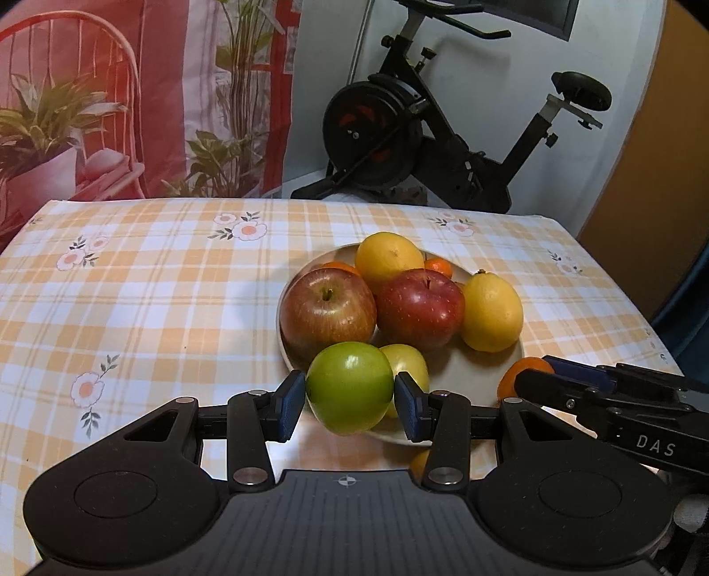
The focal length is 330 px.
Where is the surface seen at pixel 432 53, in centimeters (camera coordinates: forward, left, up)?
(91.4, -30.4, 87.8)

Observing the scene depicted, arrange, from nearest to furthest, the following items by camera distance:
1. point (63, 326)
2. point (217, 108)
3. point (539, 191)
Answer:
point (63, 326), point (217, 108), point (539, 191)

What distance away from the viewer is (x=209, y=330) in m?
0.24

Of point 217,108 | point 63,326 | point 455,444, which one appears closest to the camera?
point 455,444

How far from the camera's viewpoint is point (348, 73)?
1.31 meters

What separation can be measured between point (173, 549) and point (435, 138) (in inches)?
50.70

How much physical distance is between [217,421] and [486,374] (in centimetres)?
21.6

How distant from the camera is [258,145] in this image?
82.3cm

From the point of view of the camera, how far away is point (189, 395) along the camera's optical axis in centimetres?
20.3

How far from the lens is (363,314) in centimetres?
20.8

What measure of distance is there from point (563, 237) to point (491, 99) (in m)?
0.97

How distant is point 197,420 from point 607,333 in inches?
16.97

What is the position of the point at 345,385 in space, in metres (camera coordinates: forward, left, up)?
(0.139, 0.001, -0.037)

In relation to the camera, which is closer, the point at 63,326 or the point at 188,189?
the point at 63,326

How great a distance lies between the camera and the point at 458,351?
0.26m

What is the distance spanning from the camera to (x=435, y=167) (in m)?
1.16

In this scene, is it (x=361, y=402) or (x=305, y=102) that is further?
(x=305, y=102)

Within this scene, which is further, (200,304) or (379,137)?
(379,137)

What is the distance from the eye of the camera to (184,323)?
24.6 cm

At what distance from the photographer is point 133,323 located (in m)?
0.23

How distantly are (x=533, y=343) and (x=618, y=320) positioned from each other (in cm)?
19.5

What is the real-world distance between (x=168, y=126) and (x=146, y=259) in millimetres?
436

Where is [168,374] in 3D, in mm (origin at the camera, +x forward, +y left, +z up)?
(211, 129, -54)
